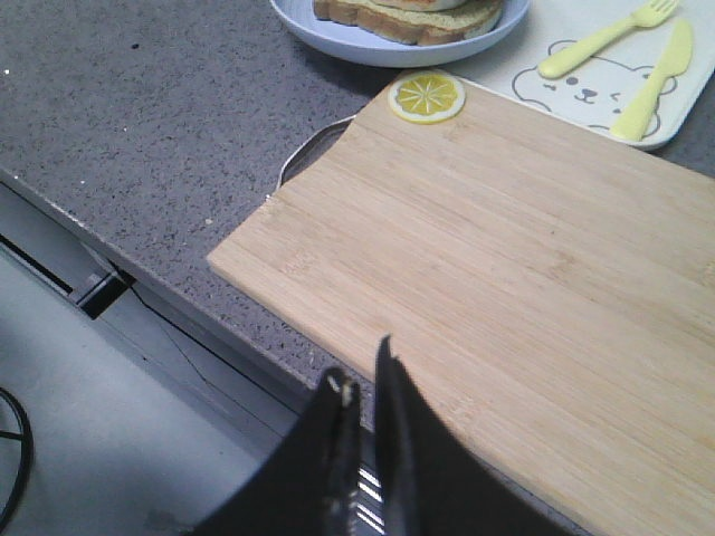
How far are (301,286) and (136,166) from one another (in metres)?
0.178

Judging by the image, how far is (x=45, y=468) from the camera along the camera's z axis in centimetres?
109.4

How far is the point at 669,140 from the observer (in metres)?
0.392

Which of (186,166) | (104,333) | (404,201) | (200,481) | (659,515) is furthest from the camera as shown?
(104,333)

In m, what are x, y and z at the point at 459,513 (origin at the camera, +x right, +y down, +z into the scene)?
(0.012, 0.030, 0.064)

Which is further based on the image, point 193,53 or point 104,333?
point 104,333

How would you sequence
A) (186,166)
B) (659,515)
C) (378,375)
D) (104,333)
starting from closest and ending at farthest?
1. (378,375)
2. (659,515)
3. (186,166)
4. (104,333)

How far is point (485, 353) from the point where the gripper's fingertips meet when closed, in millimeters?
201

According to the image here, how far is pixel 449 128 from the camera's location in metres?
0.404

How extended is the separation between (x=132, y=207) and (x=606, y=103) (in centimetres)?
36.2

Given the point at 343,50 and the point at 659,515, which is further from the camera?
the point at 343,50

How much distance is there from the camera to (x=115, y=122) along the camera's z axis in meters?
0.449

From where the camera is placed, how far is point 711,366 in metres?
0.290

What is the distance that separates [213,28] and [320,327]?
1.125 ft

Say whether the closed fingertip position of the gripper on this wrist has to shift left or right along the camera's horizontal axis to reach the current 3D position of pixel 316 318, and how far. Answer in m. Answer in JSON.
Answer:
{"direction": "left", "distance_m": 0.025}

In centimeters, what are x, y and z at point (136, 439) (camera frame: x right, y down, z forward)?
(-43.7, 37.1, 111.4)

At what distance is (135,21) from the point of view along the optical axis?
0.533 meters

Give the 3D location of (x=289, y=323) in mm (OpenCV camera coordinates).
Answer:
(-39, 41, 331)

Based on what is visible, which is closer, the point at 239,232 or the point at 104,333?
the point at 239,232

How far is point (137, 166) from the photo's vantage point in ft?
1.372

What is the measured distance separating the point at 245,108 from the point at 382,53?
0.398 feet

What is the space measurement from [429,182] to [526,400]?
0.518ft

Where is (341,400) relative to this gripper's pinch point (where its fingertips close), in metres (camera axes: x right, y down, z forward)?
(-0.005, -0.007, -0.021)

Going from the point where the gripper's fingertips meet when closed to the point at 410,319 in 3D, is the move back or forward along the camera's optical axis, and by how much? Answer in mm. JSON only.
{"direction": "forward", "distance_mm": 202}

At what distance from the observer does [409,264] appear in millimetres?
340

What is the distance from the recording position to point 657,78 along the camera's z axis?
1.421 feet
